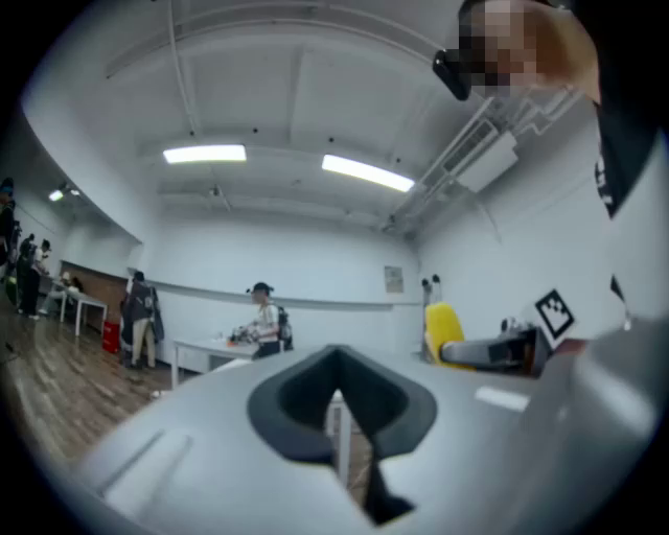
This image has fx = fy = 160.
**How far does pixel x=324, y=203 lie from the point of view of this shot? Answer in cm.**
Approx. 264.1 cm.

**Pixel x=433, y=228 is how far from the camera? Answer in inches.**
Approx. 115.7 in.

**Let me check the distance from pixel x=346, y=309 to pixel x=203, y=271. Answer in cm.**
Approx. 259.0 cm.

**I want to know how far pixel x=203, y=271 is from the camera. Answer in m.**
Approx. 2.227 m.

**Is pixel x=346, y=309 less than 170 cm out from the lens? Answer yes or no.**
No.

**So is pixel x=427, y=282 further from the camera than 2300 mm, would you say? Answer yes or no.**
Yes.

